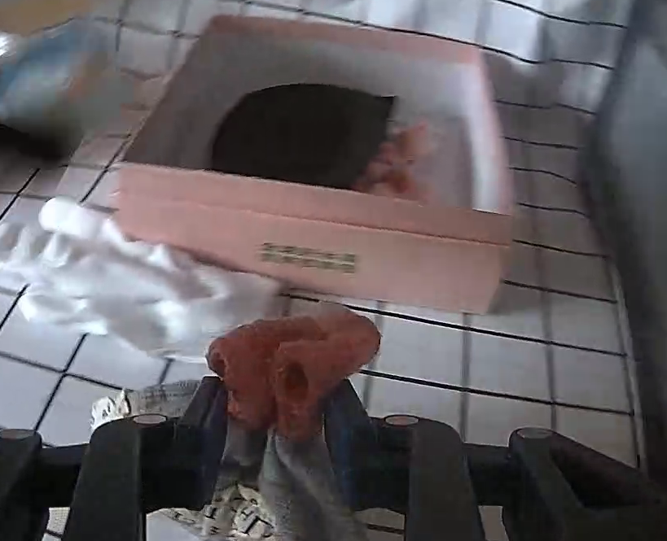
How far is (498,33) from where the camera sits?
412 mm

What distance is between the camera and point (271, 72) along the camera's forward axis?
0.428 m

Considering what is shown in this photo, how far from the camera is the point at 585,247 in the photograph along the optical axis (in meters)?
0.370

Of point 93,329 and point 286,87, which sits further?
point 286,87

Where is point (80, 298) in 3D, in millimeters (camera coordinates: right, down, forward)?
(-128, 15, 292)

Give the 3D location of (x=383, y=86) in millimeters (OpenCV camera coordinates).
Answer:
(39, -134, 435)

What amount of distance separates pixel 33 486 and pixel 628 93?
0.395 metres

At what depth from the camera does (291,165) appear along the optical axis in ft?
1.143

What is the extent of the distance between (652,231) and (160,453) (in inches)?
11.44

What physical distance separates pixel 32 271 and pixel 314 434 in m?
0.231

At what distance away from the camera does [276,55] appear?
42.2 centimetres

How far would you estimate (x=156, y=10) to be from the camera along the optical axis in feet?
1.438

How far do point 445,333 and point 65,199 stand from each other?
0.229 meters

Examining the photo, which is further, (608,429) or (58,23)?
(58,23)

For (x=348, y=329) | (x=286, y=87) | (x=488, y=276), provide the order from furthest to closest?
(x=286, y=87) > (x=488, y=276) > (x=348, y=329)

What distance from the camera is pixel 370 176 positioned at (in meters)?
0.346

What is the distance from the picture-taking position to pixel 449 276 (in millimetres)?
305

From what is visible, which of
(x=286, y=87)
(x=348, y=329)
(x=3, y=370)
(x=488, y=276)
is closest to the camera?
(x=348, y=329)

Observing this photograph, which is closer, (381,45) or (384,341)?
(384,341)

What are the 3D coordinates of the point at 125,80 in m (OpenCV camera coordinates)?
(-0.163, -0.151, 0.447)

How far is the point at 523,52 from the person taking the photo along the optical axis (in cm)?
41.2

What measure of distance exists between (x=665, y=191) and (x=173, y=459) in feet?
0.966

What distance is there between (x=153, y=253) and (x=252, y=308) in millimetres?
58
